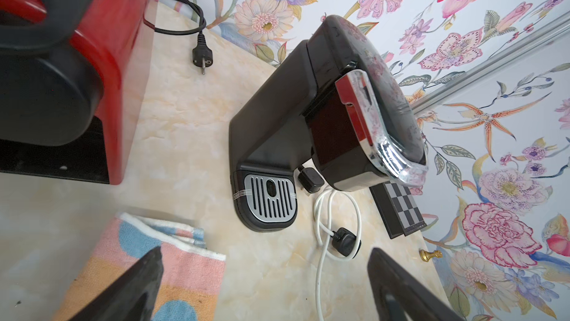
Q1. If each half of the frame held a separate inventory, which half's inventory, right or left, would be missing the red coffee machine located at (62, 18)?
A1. right

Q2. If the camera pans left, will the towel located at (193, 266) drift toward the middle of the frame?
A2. yes

